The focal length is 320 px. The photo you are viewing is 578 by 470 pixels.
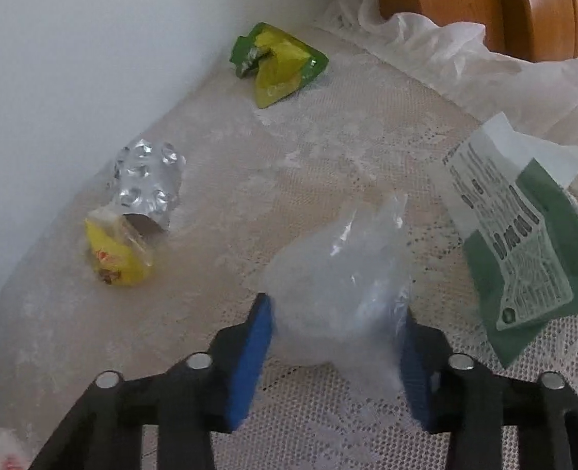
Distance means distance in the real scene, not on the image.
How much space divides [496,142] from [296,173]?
0.382 feet

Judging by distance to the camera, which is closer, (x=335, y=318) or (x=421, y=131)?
(x=335, y=318)

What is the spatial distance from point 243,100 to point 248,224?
12.9cm

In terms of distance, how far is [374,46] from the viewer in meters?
0.226

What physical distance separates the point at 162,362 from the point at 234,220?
9.6 centimetres

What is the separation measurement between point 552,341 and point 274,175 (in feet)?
0.584

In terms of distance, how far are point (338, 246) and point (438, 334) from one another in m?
0.053

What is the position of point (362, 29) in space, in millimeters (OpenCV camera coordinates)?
(61, -186, 240)

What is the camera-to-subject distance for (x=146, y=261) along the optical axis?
0.175 meters

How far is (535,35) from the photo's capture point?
0.226m

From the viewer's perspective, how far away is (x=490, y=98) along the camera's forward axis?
0.152 meters

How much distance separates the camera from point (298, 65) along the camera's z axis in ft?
0.747

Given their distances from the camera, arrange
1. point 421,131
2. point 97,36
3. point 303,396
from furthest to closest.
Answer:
1. point 97,36
2. point 421,131
3. point 303,396

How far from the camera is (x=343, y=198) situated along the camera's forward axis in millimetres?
169

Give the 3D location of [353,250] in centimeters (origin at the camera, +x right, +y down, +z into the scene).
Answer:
(2.5, 0.6, 12.3)

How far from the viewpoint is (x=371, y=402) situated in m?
0.118

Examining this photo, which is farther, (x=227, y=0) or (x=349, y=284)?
(x=227, y=0)

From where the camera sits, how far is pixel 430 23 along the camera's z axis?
0.205 m

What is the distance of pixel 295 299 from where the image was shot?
0.119 m

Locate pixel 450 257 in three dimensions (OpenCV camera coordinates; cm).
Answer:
(7.3, 1.1, 13.1)

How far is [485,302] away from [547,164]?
0.197 feet

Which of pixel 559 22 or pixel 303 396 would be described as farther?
pixel 559 22

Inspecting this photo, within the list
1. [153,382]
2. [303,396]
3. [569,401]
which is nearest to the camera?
[569,401]
